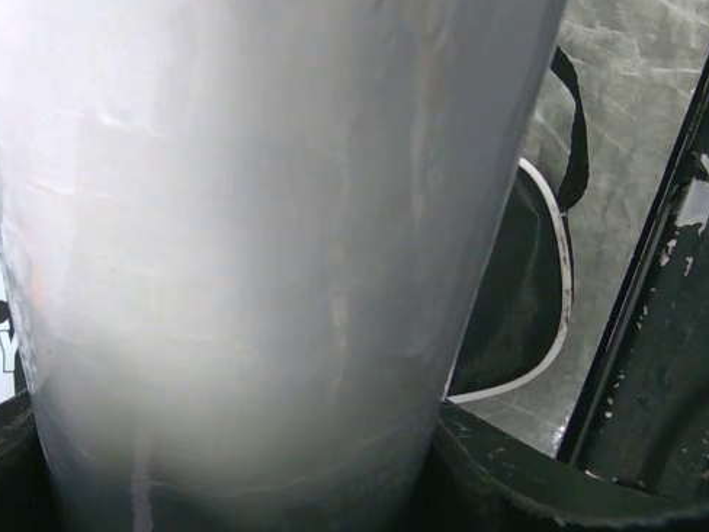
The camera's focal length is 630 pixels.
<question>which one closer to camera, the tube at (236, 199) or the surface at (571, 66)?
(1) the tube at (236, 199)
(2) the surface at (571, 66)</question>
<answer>1</answer>
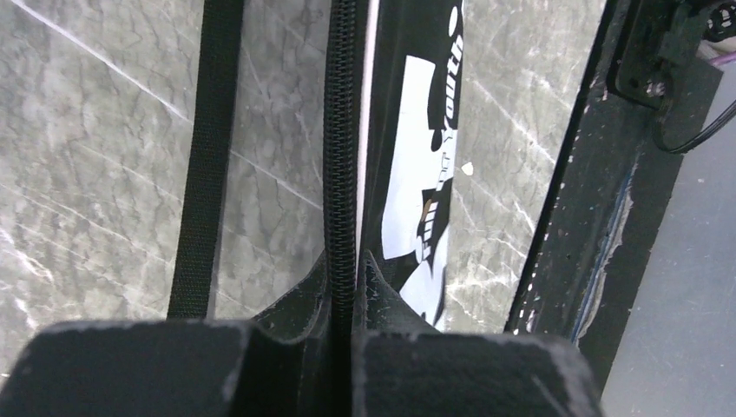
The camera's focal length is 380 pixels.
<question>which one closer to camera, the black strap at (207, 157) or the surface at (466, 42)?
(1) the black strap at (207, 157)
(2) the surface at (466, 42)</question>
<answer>1</answer>
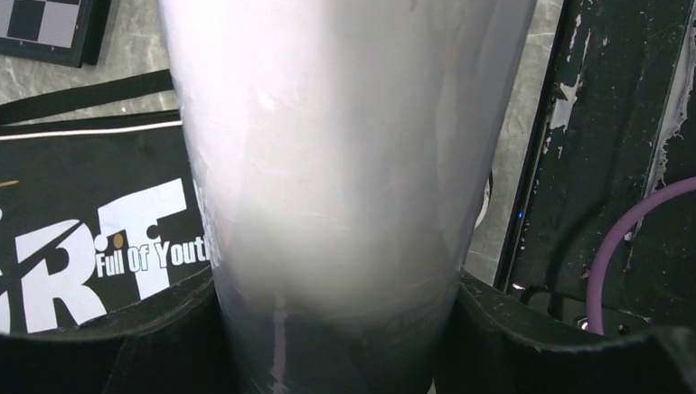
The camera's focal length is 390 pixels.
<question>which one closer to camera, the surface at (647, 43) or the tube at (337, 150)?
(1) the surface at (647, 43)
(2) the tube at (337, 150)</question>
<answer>2</answer>
